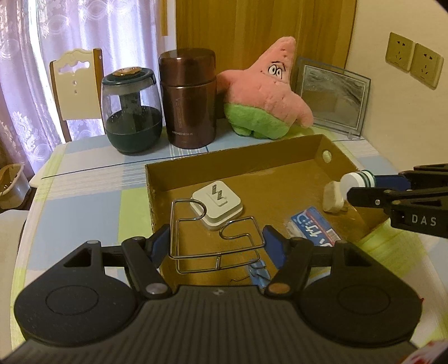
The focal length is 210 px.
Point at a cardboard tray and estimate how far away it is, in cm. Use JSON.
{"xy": [252, 160], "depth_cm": 35.6}
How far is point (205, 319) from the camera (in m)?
0.047
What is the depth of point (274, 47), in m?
0.385
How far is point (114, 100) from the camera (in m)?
0.328
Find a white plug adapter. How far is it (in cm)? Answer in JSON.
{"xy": [217, 207], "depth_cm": 28.5}
